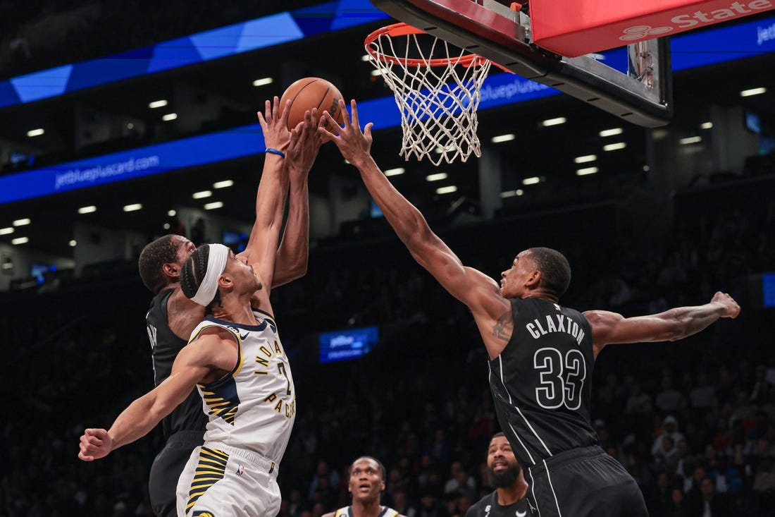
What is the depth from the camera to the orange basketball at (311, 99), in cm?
539.1
